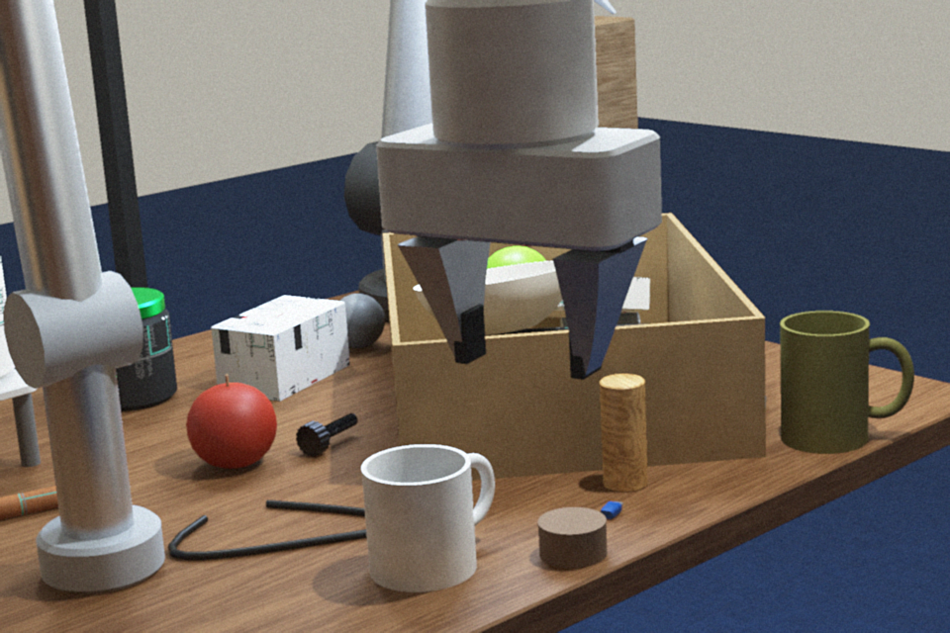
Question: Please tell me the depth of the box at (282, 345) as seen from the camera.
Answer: Close to 1.56 meters.

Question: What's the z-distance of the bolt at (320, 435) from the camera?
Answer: Depth: 1.40 meters.

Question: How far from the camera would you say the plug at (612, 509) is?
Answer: Around 1.25 meters.

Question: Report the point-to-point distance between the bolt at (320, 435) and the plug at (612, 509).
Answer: It's about 0.29 meters.

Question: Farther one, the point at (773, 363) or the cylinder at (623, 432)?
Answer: My answer is the point at (773, 363).

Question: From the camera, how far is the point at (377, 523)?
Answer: About 1.14 meters.

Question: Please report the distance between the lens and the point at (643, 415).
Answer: 1.29 meters from the camera.

